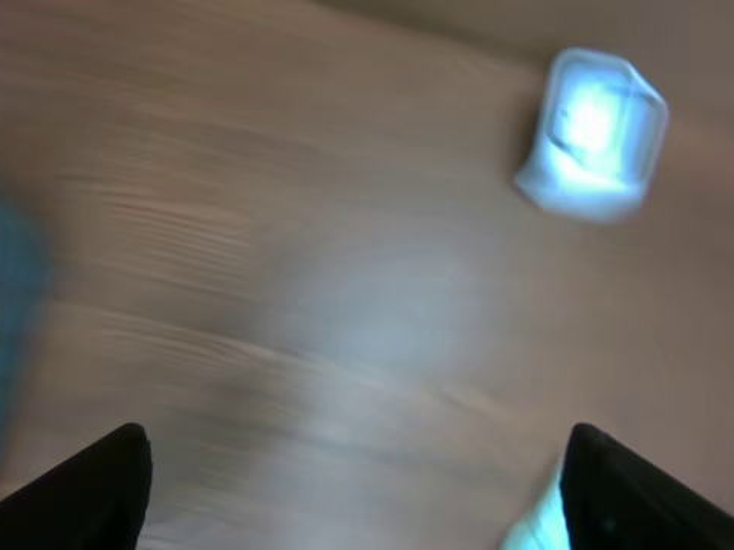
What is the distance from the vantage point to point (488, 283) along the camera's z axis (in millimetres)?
520

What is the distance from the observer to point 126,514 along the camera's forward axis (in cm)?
8.4

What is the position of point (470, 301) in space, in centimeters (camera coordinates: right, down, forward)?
(10.5, 2.8, 51.3)

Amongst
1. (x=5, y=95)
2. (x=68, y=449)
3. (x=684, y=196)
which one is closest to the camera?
(x=68, y=449)

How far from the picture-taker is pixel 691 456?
1.724 feet

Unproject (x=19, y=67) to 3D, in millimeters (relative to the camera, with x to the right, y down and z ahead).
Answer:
(-345, -206, 476)

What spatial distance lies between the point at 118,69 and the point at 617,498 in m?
0.565

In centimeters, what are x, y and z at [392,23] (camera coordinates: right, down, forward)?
(2.8, -28.0, 55.4)

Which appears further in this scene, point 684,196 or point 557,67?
point 684,196

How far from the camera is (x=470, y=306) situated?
51.3cm

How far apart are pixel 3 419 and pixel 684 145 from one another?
2.499 ft

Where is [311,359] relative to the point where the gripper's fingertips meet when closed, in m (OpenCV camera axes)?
(-0.050, 0.048, 0.381)

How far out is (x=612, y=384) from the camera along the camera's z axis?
524mm

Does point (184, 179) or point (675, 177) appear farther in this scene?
point (675, 177)

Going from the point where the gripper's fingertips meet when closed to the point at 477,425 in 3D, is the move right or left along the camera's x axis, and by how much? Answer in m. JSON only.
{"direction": "right", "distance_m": 0.113}

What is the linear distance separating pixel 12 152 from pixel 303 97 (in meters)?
0.288

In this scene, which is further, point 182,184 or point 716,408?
point 716,408

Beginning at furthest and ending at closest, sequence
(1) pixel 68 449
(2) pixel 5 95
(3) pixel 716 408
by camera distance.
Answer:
(3) pixel 716 408 → (2) pixel 5 95 → (1) pixel 68 449

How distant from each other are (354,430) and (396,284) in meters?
0.147

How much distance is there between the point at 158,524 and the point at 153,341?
0.162m

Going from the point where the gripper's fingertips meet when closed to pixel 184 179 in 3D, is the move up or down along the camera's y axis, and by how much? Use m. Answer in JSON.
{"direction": "up", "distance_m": 0.129}

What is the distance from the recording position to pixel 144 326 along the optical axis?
456 millimetres

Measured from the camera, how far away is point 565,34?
1.901ft

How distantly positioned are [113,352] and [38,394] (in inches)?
2.87

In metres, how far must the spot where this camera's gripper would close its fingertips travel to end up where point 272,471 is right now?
0.396

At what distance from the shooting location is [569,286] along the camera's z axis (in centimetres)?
53.5

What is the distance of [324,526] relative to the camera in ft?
1.488
